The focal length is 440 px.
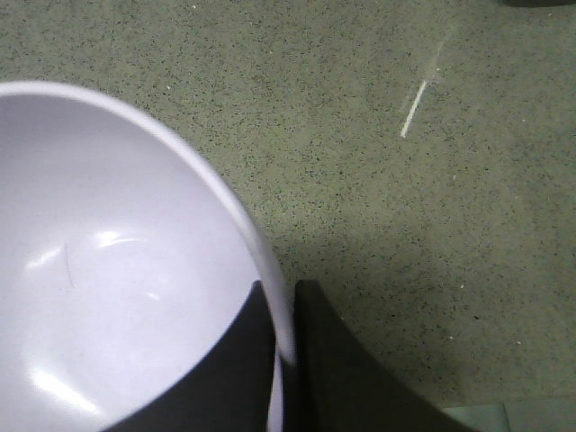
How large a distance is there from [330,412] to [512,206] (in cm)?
43.0

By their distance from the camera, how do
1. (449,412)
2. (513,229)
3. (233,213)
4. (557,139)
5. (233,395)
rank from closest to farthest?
(233,395) < (233,213) < (449,412) < (513,229) < (557,139)

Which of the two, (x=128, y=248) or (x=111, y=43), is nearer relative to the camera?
(x=128, y=248)

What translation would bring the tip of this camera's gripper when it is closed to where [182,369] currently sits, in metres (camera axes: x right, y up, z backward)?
(-0.035, -0.026, -0.030)

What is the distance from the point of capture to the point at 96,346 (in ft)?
0.52

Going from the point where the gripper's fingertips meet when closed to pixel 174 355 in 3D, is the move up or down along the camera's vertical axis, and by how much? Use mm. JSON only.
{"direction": "down", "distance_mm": 22}

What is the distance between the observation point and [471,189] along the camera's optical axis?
442 mm

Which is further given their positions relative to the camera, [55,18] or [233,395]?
[55,18]

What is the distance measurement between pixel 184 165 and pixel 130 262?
0.155ft

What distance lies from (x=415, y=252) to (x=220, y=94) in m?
0.26

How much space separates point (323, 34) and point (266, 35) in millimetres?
65

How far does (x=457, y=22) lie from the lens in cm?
53.4

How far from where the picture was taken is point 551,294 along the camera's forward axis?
401 mm

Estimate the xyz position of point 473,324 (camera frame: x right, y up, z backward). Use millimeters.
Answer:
(161, -105, -388)

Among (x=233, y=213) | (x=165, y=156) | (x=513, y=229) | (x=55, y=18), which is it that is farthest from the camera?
(x=55, y=18)

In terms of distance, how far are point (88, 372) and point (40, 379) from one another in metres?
0.02

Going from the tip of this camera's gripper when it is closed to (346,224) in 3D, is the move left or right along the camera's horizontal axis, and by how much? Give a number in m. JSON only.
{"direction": "right", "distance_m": 0.056}

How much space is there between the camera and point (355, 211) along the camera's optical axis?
0.43 m

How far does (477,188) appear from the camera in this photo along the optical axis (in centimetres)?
44.2

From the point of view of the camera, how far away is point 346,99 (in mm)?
481

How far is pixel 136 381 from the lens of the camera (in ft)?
0.50

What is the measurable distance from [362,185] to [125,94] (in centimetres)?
26.2

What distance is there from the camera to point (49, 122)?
5.22 inches

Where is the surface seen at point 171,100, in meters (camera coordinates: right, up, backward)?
(-0.120, 0.106, -0.468)

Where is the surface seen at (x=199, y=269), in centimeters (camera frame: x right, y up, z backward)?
(-3.0, -2.3, -15.1)

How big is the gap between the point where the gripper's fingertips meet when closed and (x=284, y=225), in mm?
298

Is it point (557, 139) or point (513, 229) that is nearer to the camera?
point (513, 229)
